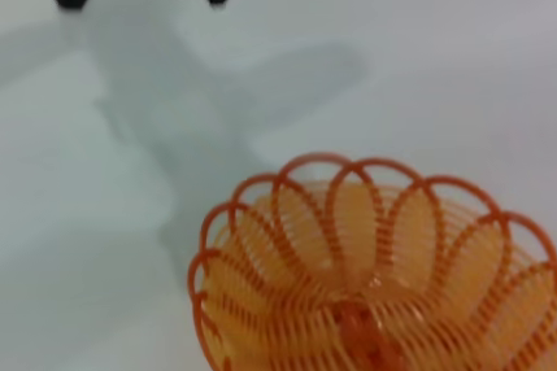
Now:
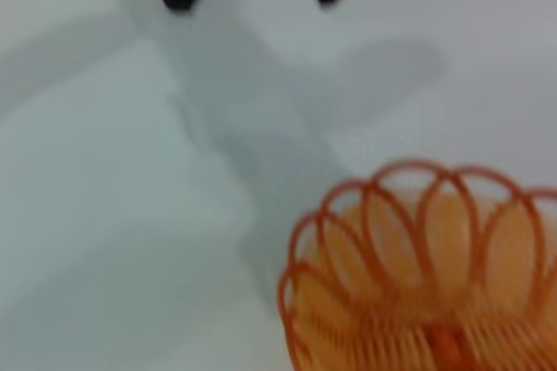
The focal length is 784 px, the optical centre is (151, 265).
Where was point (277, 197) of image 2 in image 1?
[199, 194]
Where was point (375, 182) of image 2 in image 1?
[284, 174]
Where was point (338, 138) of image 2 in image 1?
[258, 137]
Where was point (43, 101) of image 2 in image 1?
out of view
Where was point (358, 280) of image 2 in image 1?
[271, 266]
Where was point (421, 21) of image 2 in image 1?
[338, 28]
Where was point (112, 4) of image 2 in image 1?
[42, 16]
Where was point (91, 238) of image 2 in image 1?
[17, 237]
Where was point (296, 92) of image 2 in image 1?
[219, 96]
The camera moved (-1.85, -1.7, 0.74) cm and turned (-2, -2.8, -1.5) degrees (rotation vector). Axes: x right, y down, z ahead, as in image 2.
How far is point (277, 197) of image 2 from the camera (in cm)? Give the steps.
Same point in image 1: (199, 194)
Lens distortion: small
Without the rotation = (199, 194) rotated by (2, 2.8, 1.5) degrees = (240, 168)
Disparity in x = 240 − 277 = -37 px
Pixels from centre = 240 − 151 = 89 px
Depth = (focal length × move right − pixels from centre × move ahead) ÷ disparity = (784 × (-1.85) − 89 × 0.74) ÷ (-37) = (-1450.4 − 65.86) ÷ (-37) = -1516.26 ÷ (-37) = 41.0 cm
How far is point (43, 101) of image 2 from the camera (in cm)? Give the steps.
Same point in image 1: out of view, so can't triangulate
Depth by eye ≈ 50.0 cm
